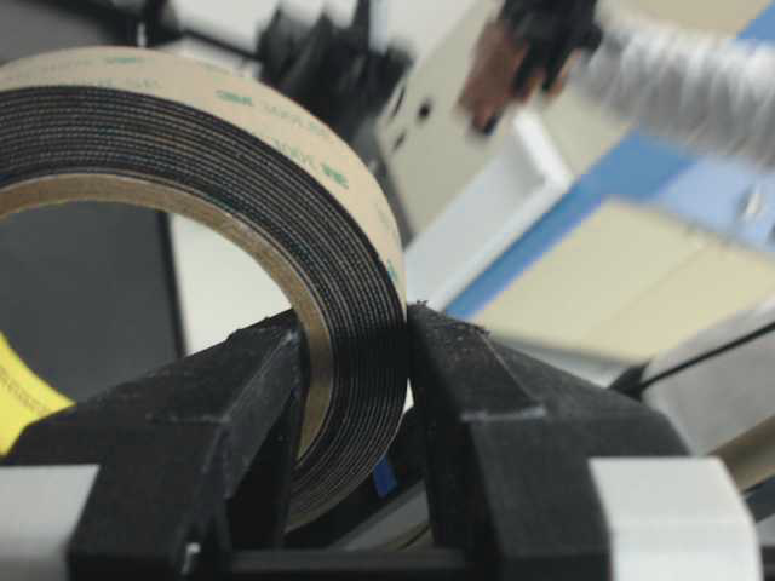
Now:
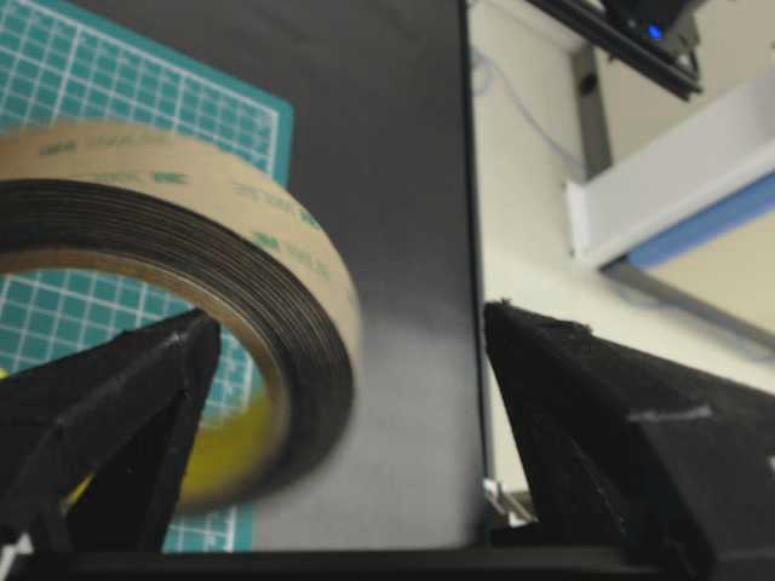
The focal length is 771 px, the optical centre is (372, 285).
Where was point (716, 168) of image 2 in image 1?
[494, 233]
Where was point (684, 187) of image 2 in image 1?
[474, 253]
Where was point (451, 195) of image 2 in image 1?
[159, 338]
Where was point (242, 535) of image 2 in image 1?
out of view
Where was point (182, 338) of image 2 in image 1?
on the gripper
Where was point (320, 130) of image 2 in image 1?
[31, 313]
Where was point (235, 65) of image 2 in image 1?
out of view
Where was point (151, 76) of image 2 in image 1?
out of view
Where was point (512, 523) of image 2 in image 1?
out of view
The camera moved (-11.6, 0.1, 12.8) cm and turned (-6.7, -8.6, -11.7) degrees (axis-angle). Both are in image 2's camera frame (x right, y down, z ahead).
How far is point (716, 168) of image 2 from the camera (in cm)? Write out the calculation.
In image 1: (494, 233)
Lens distortion: small
With the camera's turn undone = (494, 233) rotated by (6.7, 8.6, 11.7) degrees = (636, 178)
Disparity in x = 636 - 716 = -80 px
Pixels from centre = 636 - 372 = 264 px
Depth = (focal length · move right - pixels from centre · move ahead) / disparity = (771 · (-11.6) - 264 · 12.8) / (-80) = (-8943.6 - 3379.2) / (-80) = -12322.8 / (-80) = 154.0 cm
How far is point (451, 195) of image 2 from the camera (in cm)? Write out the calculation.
In image 1: (159, 338)
Lens distortion: small
With the camera's turn undone = (159, 338) rotated by (6.7, 8.6, 11.7) degrees = (282, 216)
Disparity in x = 282 - 451 = -169 px
Pixels from centre = 282 - 372 = -90 px
Depth = (focal length · move right - pixels from centre · move ahead) / disparity = (771 · (-11.6) - (-90) · 12.8) / (-169) = (-8943.6 - (-1152)) / (-169) = -7791.6 / (-169) = 46.1 cm
